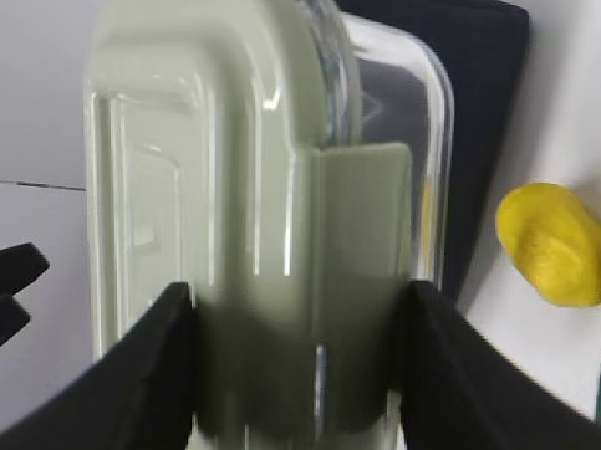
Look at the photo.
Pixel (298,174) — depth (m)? 0.092 m
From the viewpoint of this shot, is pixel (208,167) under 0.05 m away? No
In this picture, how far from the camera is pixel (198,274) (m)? 0.111 m
